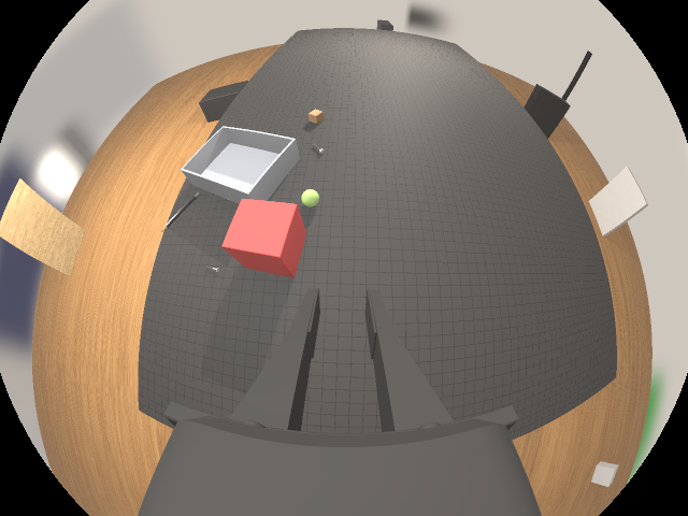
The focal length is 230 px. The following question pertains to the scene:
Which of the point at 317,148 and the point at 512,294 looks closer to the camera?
the point at 512,294

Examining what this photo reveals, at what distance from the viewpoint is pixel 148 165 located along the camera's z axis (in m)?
1.57

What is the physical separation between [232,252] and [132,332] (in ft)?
5.11

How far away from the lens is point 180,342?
281 mm

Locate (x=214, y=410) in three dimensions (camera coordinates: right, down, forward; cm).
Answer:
(-19.4, 22.7, 24.4)

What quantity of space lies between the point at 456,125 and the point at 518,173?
204mm

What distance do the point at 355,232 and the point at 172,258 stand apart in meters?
0.34

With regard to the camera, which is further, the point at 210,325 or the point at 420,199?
the point at 420,199

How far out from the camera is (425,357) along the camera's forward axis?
10.95 inches

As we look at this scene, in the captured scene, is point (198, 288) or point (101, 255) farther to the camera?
point (101, 255)

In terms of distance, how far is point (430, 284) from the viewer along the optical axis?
1.041ft

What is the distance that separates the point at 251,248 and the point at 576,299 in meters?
0.62

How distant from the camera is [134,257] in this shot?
1188 mm

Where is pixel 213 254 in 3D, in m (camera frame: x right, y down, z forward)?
(-0.221, -0.006, 0.337)

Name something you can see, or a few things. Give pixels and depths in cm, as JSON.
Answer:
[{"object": "bin", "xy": [242, 163], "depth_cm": 41.0}, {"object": "pencil", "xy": [181, 211], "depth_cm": 36.6}, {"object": "cube", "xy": [316, 116], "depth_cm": 43.8}, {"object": "ball", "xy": [310, 198], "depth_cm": 34.3}, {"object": "box", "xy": [267, 237], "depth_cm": 25.7}]

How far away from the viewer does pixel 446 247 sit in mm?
339

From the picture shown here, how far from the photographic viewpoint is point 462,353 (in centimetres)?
27.7

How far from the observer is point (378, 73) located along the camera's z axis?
58.4 centimetres
